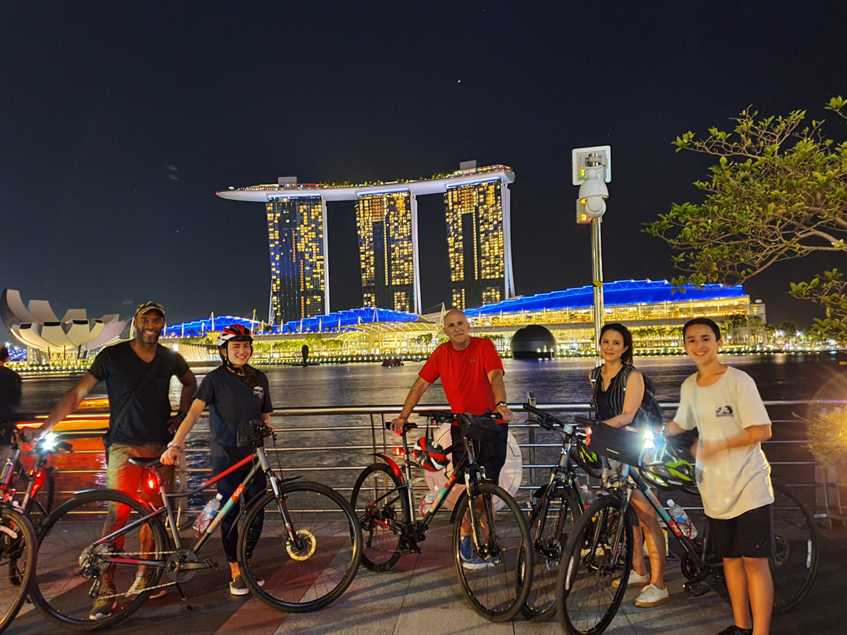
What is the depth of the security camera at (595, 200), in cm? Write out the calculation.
Opposite edges: (593, 178), (593, 218)
True size ~ 35.1 cm
Apparent size = 218 - 178 = 40 px
Focal length ~ 580 px
Depth = focal length * true size / apparent size = 580 * 35.1 / 40 = 508.9 cm
